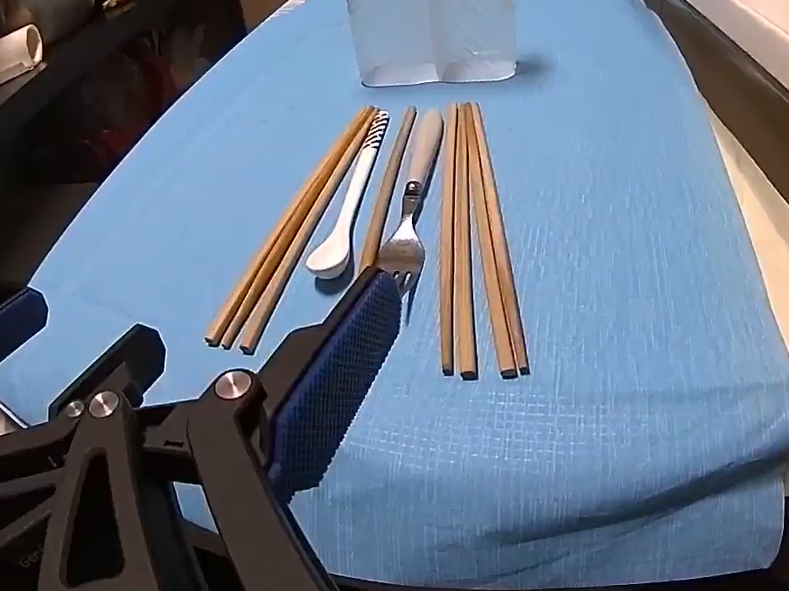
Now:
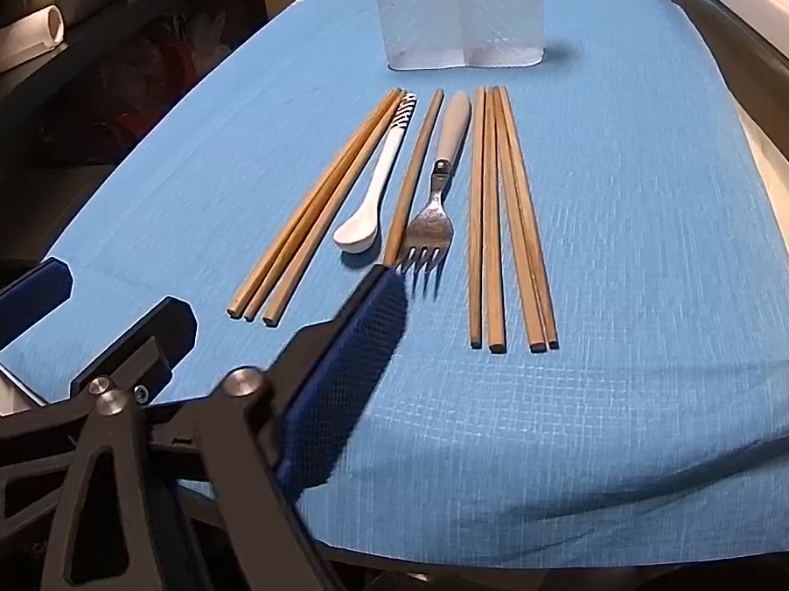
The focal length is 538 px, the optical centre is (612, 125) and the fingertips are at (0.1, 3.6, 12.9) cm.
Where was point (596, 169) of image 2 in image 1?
[568, 187]
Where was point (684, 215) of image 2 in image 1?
[656, 234]
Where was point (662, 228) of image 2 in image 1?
[634, 248]
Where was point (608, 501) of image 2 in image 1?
[583, 524]
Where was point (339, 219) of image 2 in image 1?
[312, 244]
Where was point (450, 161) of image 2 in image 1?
[421, 182]
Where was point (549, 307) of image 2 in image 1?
[520, 332]
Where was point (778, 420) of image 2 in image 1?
[751, 443]
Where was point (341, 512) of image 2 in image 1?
[322, 539]
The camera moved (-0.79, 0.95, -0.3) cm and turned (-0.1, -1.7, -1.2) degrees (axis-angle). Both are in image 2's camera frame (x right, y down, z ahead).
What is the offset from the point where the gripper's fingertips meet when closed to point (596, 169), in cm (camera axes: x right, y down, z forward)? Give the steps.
Same point in image 1: (568, 187)
Lens distortion: small
Corrected for the turn = (568, 187) rotated by (0.1, 1.7, 1.2) degrees = (583, 185)
Disparity in y = 185 - 169 = 16 px
Pixels from centre = 185 - 125 = 60 px
Depth = (focal length * move down - pixels from centre * move ahead) / disparity = (538 * 0.95 - 60 * (-0.3)) / 16 = (511.1 - (-18)) / 16 = 529.1 / 16 = 33.1 cm
Right of the camera = (x - centre x) * depth / focal length = (596 - 612) * 33.1 / 538 = -1.0 cm
Down from the camera = (y - centre y) * depth / focal length = (169 - 125) * 33.1 / 538 = 2.7 cm
Offset = (right, down, depth) - fingertips = (-1.0, 2.7, 33.1) - (0.1, 3.6, 12.9) = (-1.1, -0.9, 20.2) cm
Between the fingers? no
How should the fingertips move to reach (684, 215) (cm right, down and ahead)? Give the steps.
Same point in image 1: (656, 234)
Lens distortion: small
Corrected for the turn = (656, 234) rotated by (0.1, 1.7, 1.2) degrees = (670, 234)
Disparity in y = 234 - 215 = 19 px
Pixels from centre = 234 - 125 = 109 px
Depth = (focal length * move down - pixels from centre * move ahead) / disparity = (538 * 0.95 - 109 * (-0.3)) / 19 = (511.1 - (-32.7)) / 19 = 543.8 / 19 = 28.6 cm
Right of the camera = (x - centre x) * depth / focal length = (684 - 612) * 28.6 / 538 = 3.8 cm
Down from the camera = (y - centre y) * depth / focal length = (215 - 125) * 28.6 / 538 = 4.8 cm
Offset = (right, down, depth) - fingertips = (3.8, 4.8, 28.6) - (0.1, 3.6, 12.9) = (3.7, 1.2, 15.7) cm
Between the fingers? no
